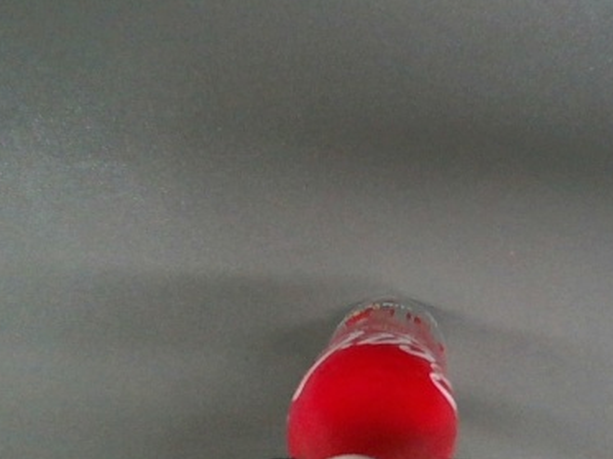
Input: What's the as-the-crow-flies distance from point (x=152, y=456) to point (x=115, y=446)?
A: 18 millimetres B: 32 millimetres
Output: A
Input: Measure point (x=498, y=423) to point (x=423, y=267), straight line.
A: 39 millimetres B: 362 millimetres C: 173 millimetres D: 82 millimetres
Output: D
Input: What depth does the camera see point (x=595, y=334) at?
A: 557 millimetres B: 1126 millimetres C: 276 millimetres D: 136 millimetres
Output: C
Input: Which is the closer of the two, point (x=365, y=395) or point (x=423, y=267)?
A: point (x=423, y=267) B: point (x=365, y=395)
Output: B
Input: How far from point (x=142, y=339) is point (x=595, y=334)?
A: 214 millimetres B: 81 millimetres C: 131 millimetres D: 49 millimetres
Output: A
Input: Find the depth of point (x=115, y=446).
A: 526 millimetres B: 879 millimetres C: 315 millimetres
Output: C
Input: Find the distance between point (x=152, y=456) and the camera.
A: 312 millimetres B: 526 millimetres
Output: A
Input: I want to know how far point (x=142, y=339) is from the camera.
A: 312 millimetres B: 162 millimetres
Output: A
